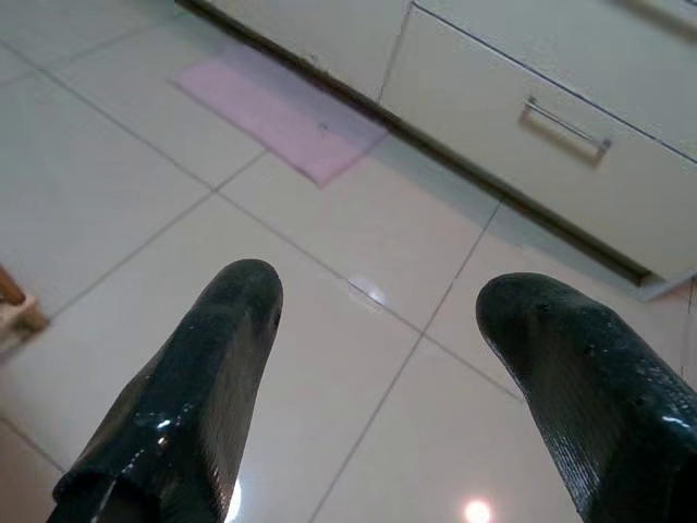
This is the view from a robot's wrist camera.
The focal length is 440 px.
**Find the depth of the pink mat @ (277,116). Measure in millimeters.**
Roughly 982 millimeters

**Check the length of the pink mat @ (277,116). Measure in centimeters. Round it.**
Roughly 42 centimeters

